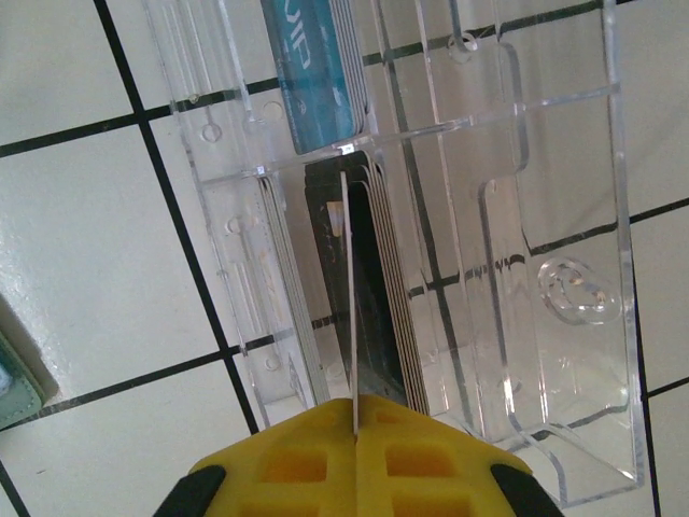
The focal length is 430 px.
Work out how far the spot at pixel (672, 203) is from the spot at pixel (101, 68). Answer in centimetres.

~26.2 cm.

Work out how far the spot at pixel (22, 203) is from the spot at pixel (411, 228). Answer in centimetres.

~15.3 cm.

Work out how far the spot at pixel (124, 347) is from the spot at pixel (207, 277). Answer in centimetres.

~4.4 cm.

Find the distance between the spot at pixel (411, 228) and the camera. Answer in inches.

~7.4 in.

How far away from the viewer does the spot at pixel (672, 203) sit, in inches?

~8.3 in.

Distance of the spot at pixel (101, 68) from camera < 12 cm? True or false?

False.

